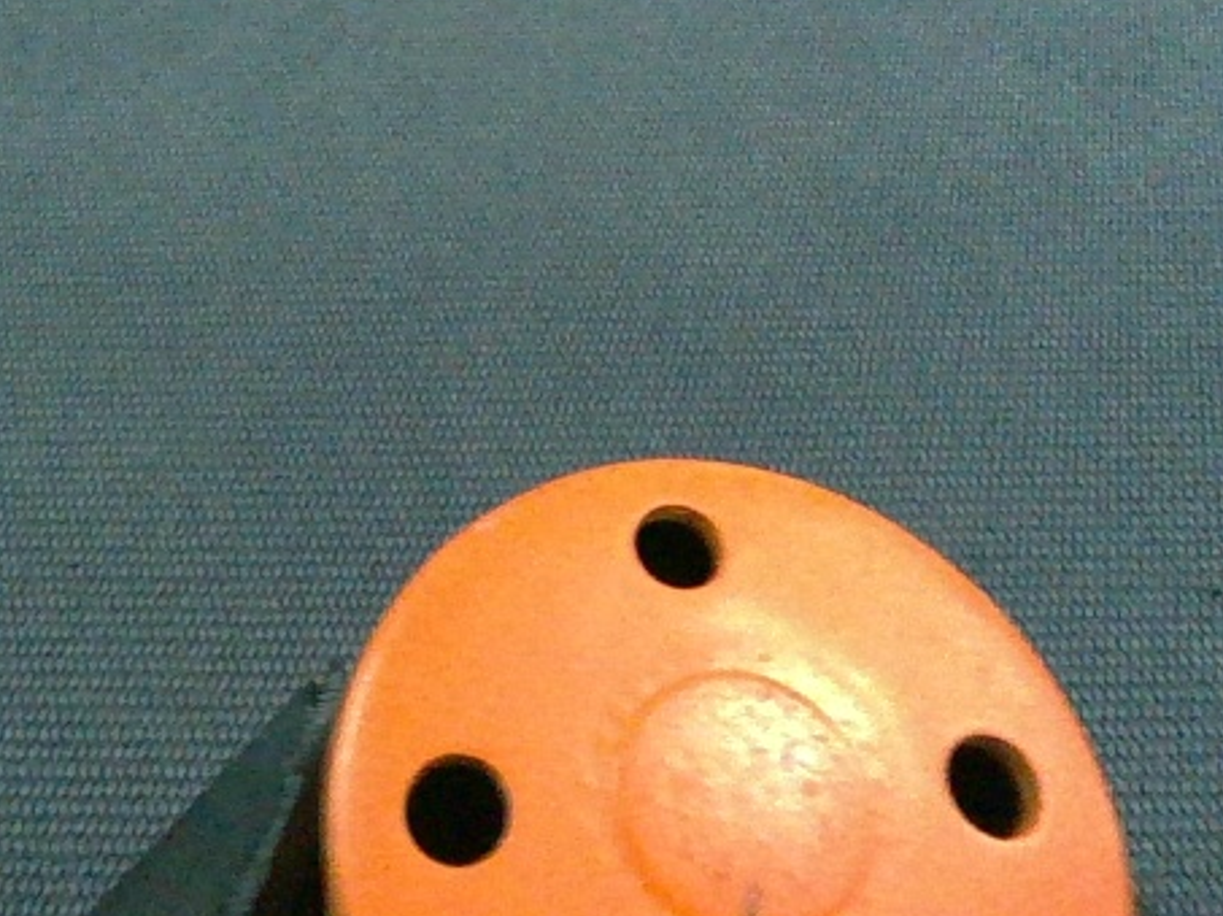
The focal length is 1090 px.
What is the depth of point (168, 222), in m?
0.20
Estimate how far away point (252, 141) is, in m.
0.22
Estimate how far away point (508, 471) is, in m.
0.17
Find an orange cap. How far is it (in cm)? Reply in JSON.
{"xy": [711, 787], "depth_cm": 6.8}
